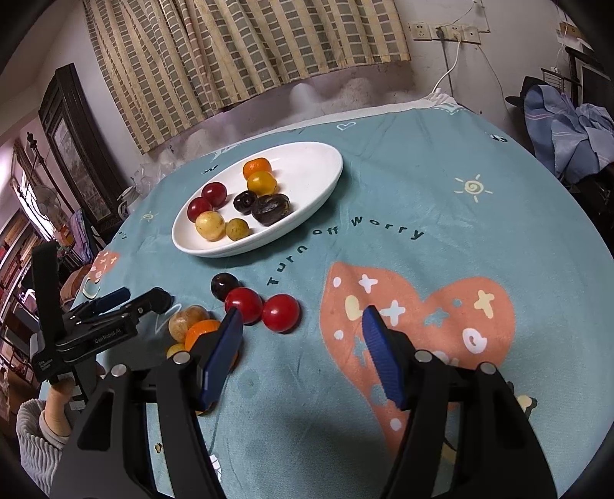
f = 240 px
Which of point 138,285 and point 330,449 is at the greater distance from the camera? Tell me briefly.
Answer: It would be point 138,285.
Figure out the depth difference between point 421,281 and the closer point 454,352
Roughly is fine. Tell me briefly.
Answer: It's 46 mm farther away.
So how far away from us is point 380,420 in this picture? Roughly is fine. Tell me briefly.
Answer: The camera is 106 mm from point 380,420.
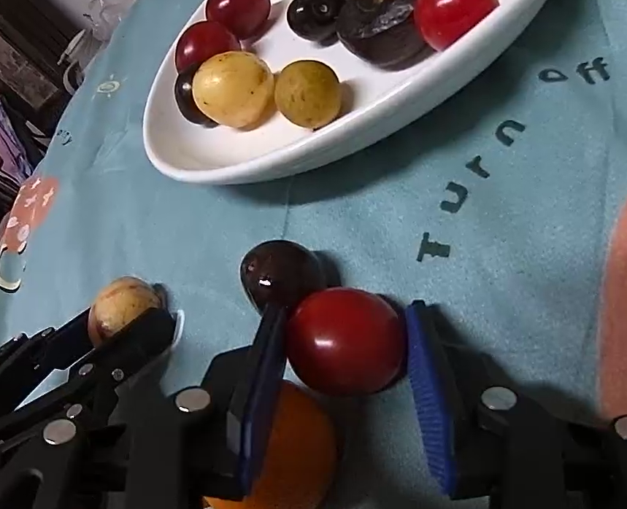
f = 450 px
Which of point 389,504 and point 16,138 is at the greater distance from the camera? Tell me briefly.
Answer: It would be point 16,138.
Figure out the depth difference between point 432,209 and the closer point 567,375
Roughly is fine. Tell me briefly.
Answer: It's 45 mm farther away.
So how far away from us is point 582,116 in this picture? Roughly is fine. Tell me briefly.
Answer: The camera is 112 mm from point 582,116.
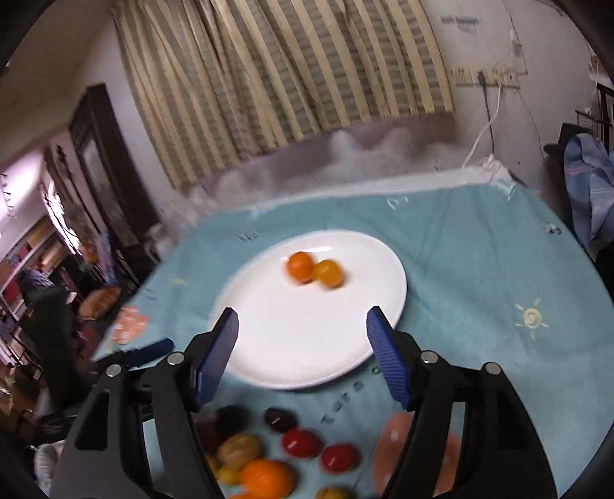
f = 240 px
Which of point 153,185 and point 355,82 is at the greater distance from the camera? Tell me briefly.
Answer: It would be point 153,185.
Figure out the depth difference between point 419,284 and the closer point 277,392
Roughly is fine. Tell me briefly.
Answer: It's 38 mm farther away.
So how far away from us is point 443,289 in this picture? Roughly is fine. Tell me briefly.
Answer: The camera is 239 mm from point 443,289.
